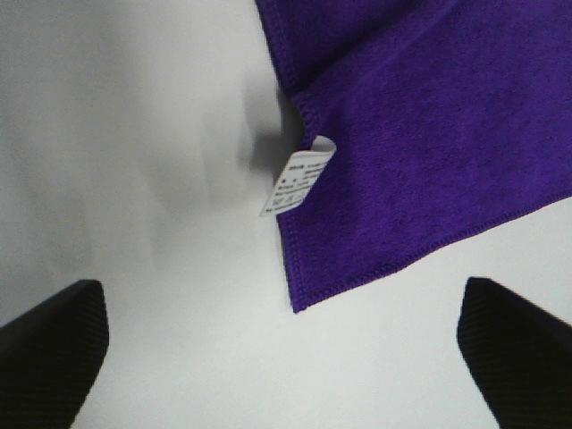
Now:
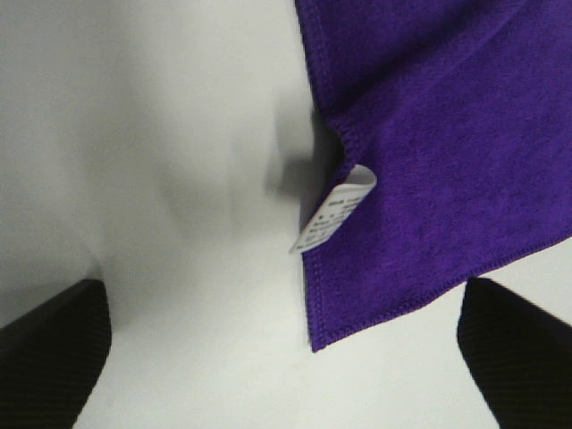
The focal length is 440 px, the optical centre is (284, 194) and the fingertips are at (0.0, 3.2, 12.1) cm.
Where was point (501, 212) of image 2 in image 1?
[471, 181]
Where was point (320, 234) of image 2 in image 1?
[287, 198]
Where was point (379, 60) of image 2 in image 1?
[335, 42]
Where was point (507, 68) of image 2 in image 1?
[464, 45]
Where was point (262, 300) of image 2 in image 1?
[243, 265]
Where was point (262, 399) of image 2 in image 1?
[249, 356]
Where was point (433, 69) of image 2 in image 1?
[385, 47]
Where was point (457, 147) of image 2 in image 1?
[420, 120]
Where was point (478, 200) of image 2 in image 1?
[447, 171]
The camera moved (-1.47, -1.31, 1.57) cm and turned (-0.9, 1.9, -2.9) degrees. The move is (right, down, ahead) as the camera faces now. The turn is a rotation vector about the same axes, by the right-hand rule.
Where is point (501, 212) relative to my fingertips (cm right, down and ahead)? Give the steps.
Match in image 1: (471, 181)
Lens distortion: small
Corrected for the turn = (471, 181) rotated by (0.9, -1.9, 2.9) degrees = (455, 183)
Disparity in x = 455 − 501 = -46 px
Pixels from centre = 455 − 284 = 171 px
Depth = (focal length × move right − pixels from centre × move ahead) / disparity = (440 × (-1.47) − 171 × 1.57) / (-46) = (-646.8 − 268.47) / (-46) = -915.27 / (-46) = 19.9 cm
Right of the camera = (x − centre x) × depth / focal length = (501 − 284) × 19.9 / 440 = 9.8 cm
Down from the camera = (y − centre y) × depth / focal length = (212 − 194) × 19.9 / 440 = 0.8 cm
Offset = (right, down, depth) − fingertips = (9.8, 0.8, 19.9) − (0.0, 3.2, 12.1) = (9.8, -2.4, 7.8) cm
Would closing now pinch that exact spot? no
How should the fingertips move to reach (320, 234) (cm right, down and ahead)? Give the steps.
Match in image 1: (287, 198)
Lens distortion: small
Corrected for the turn = (287, 198) rotated by (0.9, -1.9, 2.9) degrees = (272, 191)
Disparity in x = 272 − 320 = -48 px
Pixels from centre = 272 − 284 = -12 px
Depth = (focal length × move right − pixels from centre × move ahead) / disparity = (440 × (-1.47) − (-12) × 1.57) / (-48) = (-646.8 − (-18.84)) / (-48) = -627.96 / (-48) = 13.1 cm
Right of the camera = (x − centre x) × depth / focal length = (320 − 284) × 13.1 / 440 = 1.1 cm
Down from the camera = (y − centre y) × depth / focal length = (234 − 194) × 13.1 / 440 = 1.2 cm
Offset = (right, down, depth) − fingertips = (1.1, 1.2, 13.1) − (0.0, 3.2, 12.1) = (1.1, -2.0, 1.0) cm
Would closing now pinch that exact spot? no
